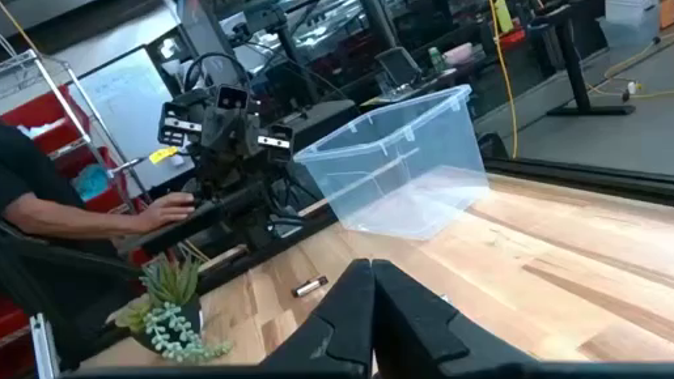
### How far away does the spot at pixel <198, 105> sit from the point where this was shot? A rough figure will do. Write numbers in words.
sixty-five centimetres

### Could you estimate how far the spot at pixel <378, 153> is from the camera? A rough figure will do. Write numbers in words.
fifty centimetres

### Which is at less depth: the spot at pixel <238, 256> or the spot at pixel <439, 72>?
the spot at pixel <238, 256>

